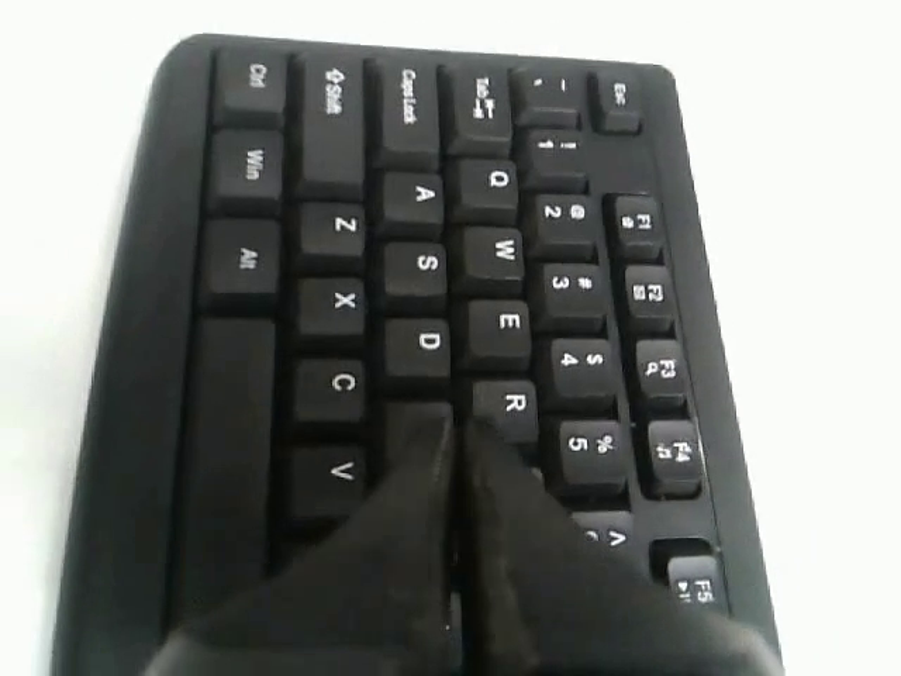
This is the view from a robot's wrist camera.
measured fingertip distance to the keyboard at pixel 376,235 ... 3 inches.
